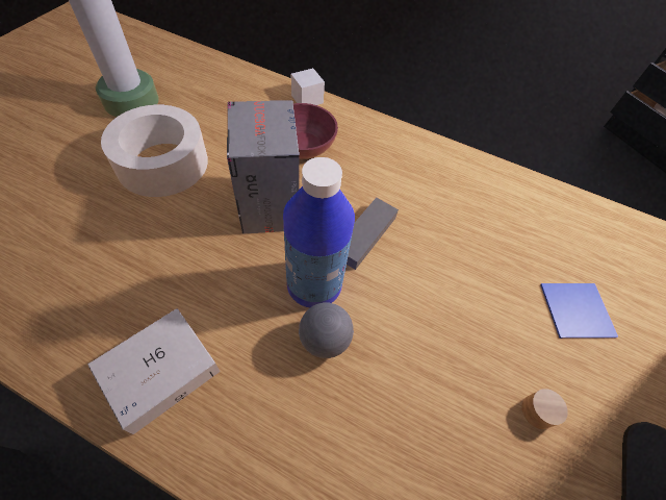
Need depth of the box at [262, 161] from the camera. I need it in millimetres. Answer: 381
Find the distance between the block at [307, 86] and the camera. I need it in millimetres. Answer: 578
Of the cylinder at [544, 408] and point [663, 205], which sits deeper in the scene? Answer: point [663, 205]
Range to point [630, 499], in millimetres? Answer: 342
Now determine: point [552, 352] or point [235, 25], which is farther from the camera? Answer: point [235, 25]
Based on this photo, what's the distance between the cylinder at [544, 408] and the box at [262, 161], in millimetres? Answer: 347
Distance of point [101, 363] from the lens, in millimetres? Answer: 355
